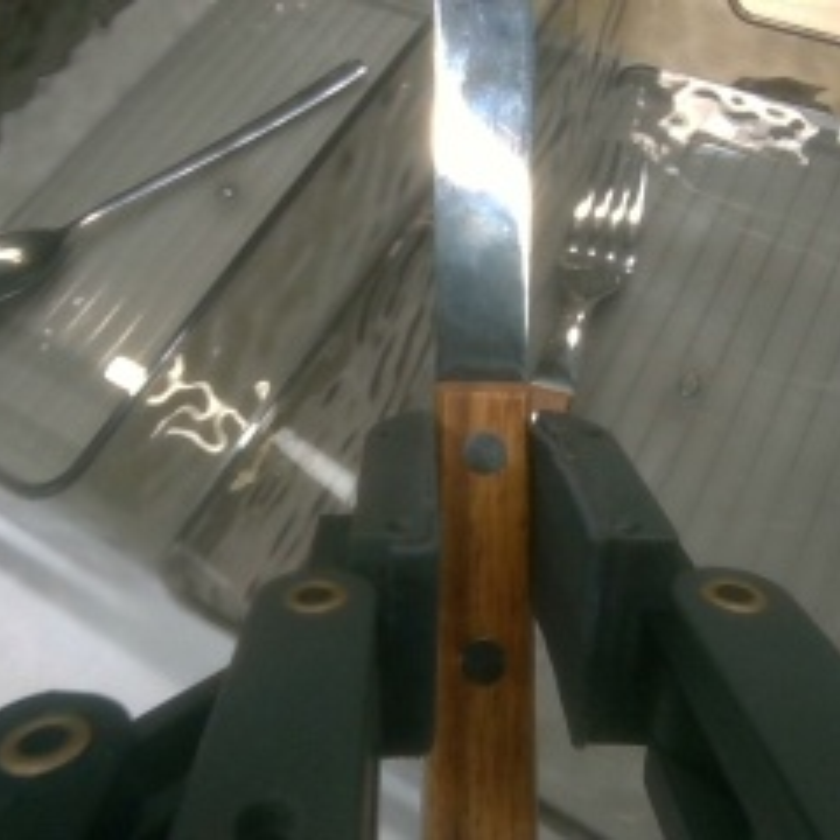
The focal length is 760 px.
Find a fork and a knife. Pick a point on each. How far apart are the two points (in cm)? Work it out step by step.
Fork: pixel (600, 257), depth ≈ 26.1 cm
Knife: pixel (481, 761), depth ≈ 8.0 cm
Difference across the image ≈ 10.8 cm
Depth difference = 26.1 - 8.0 = 18.1 cm
Straight-line distance = sqrt(difference across the image^2 + depth difference^2) = sqrt(10.8^2 + 18.1^2) = 21.1 cm
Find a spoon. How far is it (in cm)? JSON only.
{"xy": [1, 264], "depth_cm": 26.2}
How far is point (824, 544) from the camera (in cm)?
21.3
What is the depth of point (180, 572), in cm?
22.3
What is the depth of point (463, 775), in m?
0.080
